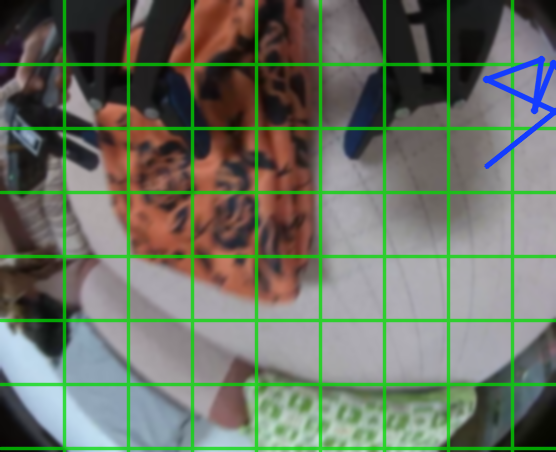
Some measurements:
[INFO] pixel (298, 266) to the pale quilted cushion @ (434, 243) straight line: 0.116 m
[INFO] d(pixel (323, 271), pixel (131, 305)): 0.526 m
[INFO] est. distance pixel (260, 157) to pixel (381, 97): 0.078 m
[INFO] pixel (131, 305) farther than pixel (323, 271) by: 0.234 m
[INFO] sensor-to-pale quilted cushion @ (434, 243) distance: 0.142 m
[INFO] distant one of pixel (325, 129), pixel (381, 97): pixel (325, 129)
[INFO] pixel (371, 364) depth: 0.251 m
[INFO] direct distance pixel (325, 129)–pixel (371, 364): 0.334 m
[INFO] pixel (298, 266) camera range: 0.163 m
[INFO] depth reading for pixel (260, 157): 0.125 m
